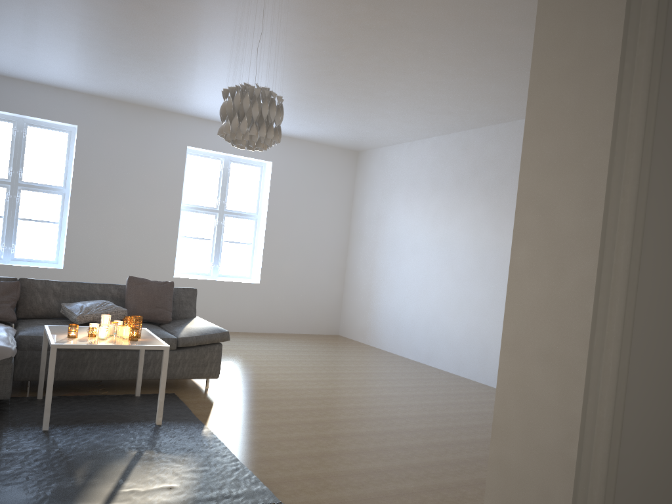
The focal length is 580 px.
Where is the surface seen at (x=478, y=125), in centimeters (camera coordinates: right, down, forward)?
(158, -150, 643)

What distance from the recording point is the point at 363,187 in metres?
8.60

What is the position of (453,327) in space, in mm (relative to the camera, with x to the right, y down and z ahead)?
(1343, 759, 6632)

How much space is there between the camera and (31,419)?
3.51 meters

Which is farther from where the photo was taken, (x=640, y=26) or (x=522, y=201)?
(x=522, y=201)

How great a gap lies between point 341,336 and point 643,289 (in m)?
7.97

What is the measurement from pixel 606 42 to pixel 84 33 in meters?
5.00

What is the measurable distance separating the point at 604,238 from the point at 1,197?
742 centimetres

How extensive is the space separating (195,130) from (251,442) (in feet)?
16.8

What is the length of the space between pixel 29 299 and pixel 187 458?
7.88ft

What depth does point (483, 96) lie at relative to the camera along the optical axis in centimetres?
537

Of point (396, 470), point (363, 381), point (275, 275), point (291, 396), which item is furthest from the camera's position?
point (275, 275)

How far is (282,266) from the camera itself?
8309mm

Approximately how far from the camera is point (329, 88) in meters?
5.62

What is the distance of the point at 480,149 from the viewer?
6.51 meters

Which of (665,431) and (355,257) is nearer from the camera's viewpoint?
(665,431)

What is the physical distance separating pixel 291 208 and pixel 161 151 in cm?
194

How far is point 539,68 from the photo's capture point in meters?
0.83

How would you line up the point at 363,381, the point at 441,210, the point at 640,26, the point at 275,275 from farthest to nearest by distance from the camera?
1. the point at 275,275
2. the point at 441,210
3. the point at 363,381
4. the point at 640,26

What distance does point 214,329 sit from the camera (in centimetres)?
472

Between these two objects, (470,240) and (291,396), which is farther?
(470,240)

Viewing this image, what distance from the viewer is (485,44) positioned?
415 cm

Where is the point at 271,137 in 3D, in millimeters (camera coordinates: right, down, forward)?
(-353, -676, 3181)
